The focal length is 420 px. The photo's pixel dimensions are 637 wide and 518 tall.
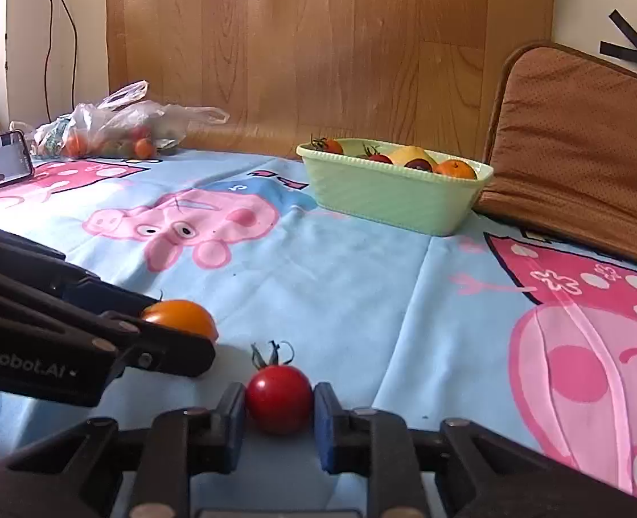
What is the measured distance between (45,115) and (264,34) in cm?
51.8

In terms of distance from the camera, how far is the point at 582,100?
1.455 feet

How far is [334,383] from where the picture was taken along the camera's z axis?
178 mm

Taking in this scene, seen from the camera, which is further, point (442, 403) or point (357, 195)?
point (357, 195)

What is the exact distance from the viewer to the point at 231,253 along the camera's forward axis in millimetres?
281

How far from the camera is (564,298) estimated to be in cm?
26.0

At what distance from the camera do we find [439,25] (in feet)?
1.585

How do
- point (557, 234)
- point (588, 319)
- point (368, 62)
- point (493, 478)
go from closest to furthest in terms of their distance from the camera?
point (493, 478) < point (588, 319) < point (557, 234) < point (368, 62)

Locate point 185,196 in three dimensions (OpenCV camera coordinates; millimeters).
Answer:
(-124, -60, 385)

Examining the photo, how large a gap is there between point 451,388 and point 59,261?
7.23 inches

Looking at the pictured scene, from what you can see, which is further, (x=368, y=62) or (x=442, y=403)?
(x=368, y=62)

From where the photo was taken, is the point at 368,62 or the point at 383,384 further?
the point at 368,62

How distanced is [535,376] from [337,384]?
0.330 feet

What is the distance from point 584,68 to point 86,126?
0.691m

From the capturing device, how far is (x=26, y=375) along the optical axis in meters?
0.084

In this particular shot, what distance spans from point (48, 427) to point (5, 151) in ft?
1.534

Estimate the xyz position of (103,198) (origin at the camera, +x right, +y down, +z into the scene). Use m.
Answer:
(-0.209, -0.063, 0.376)

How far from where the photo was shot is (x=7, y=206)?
1.167ft

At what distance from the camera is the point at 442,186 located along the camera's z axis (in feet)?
1.038

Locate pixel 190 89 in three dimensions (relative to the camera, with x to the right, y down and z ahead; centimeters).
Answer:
(-21.3, -29.5, 66.9)

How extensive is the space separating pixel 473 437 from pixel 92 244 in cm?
28.5

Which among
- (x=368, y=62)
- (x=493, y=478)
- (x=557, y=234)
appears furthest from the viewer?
(x=368, y=62)

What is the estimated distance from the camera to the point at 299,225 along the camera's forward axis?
1.113ft
